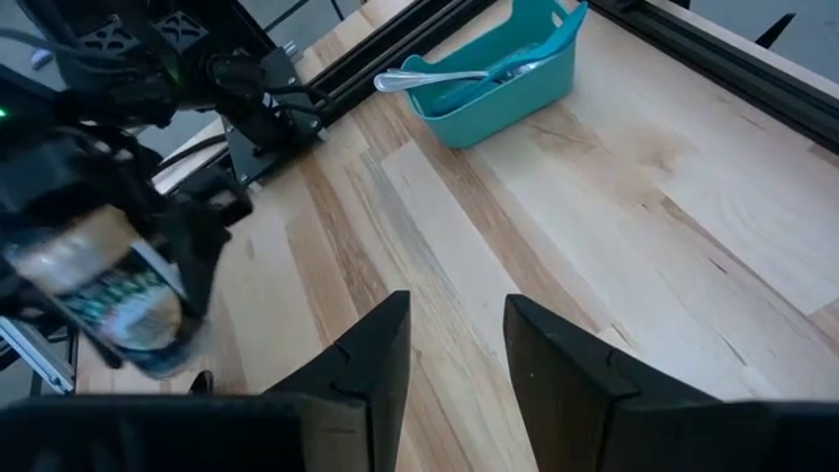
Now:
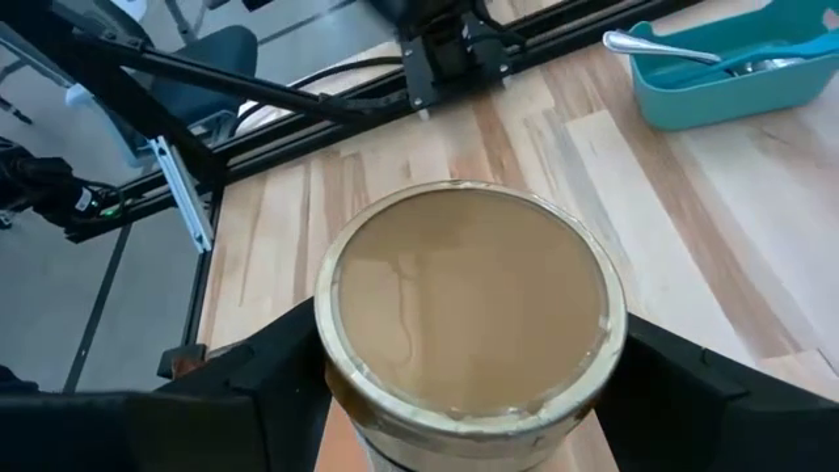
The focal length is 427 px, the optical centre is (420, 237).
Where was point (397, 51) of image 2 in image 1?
[221, 129]
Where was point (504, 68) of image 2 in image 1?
[314, 124]
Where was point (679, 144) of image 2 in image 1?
[476, 158]
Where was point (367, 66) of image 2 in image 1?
[200, 149]
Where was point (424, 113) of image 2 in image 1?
[254, 185]
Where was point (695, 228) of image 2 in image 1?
[501, 236]
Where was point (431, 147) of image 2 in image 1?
[269, 217]
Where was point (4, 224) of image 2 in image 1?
out of view
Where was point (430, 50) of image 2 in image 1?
[237, 126]
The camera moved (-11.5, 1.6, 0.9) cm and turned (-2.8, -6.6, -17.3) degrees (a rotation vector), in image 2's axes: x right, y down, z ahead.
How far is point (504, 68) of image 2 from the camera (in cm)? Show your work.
Match in image 1: (314, 124)
Lens distortion: small
Without the rotation = (314, 124) rotated by (2.8, 6.6, 17.3) degrees = (404, 85)
Disparity in x = 404 - 504 = -100 px
Pixels from centre = 404 - 420 = -16 px
Depth = (focal length * move right - pixels from centre * move ahead) / disparity = (427 * (-11.5) - (-16) * 0.9) / (-100) = (-4910.5 - (-14.4)) / (-100) = -4896.1 / (-100) = 49.0 cm
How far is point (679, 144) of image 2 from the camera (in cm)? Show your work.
Match in image 1: (476, 158)
Lens distortion: small
Without the rotation = (476, 158) rotated by (2.8, 6.6, 17.3) degrees = (552, 163)
Disparity in x = 552 - 679 = -127 px
Pixels from centre = 552 - 420 = 132 px
Depth = (focal length * move right - pixels from centre * move ahead) / disparity = (427 * (-11.5) - 132 * 0.9) / (-127) = (-4910.5 - 118.8) / (-127) = -5029.3 / (-127) = 39.6 cm
